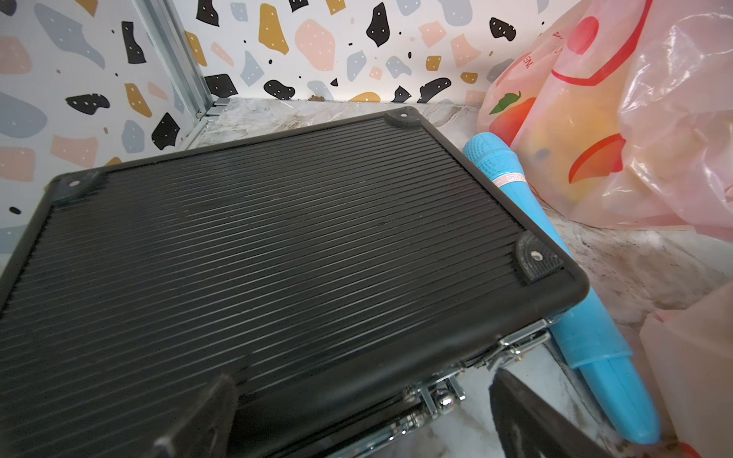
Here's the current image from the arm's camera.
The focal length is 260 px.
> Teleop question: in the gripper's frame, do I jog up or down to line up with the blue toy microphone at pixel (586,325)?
Down.
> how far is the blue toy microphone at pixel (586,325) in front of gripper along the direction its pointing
About 5.1 centimetres.
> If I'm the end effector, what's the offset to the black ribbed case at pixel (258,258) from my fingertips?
5.7 centimetres left, 1.5 centimetres up, 5.9 centimetres forward.
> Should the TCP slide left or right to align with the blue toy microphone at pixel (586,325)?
Right.
